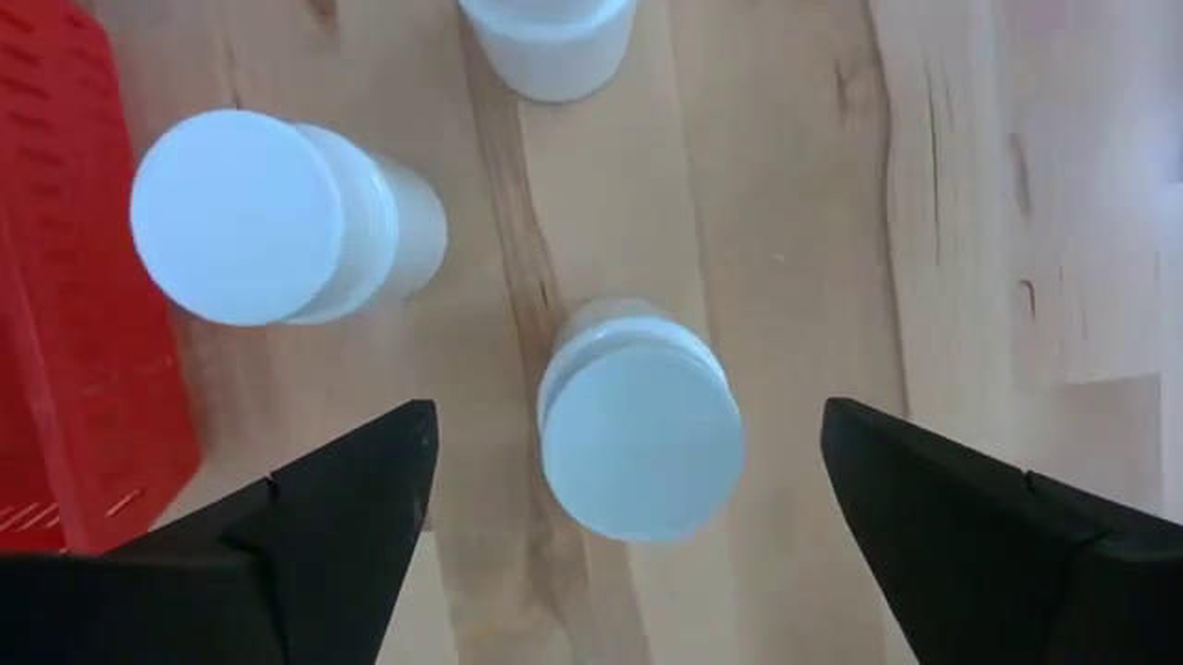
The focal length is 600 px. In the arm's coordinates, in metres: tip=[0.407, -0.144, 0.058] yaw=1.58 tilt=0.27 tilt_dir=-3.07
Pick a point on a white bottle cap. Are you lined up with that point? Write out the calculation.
White bottle cap: at (640, 440)
Where the gripper would land: (646, 429)
Error right in the picture ≈ -0.002 m
Error up in the picture ≈ -0.001 m
Picture right, in the arm's axes = (cos(yaw), sin(yaw)) = (cos(1.58), sin(1.58)) = (-0.009, 1.000)
Picture up, in the arm's axes = (-sin(yaw), cos(yaw)) = (-1.000, -0.009)
Move = error right × picture right + error up × picture up = -0.002 × (-0.009, 1.000) + (-0.001) × (-1.000, -0.009) = (0.001, -0.002) m
Goal = tip + move = (0.407, -0.144) + (0.001, -0.002) = (0.408, -0.146) m
Length of the move = √(0.001² + (-0.002)²) = 0.002 m
Lined up (within 0.02 m)? 0.002 < 0.02, so yes
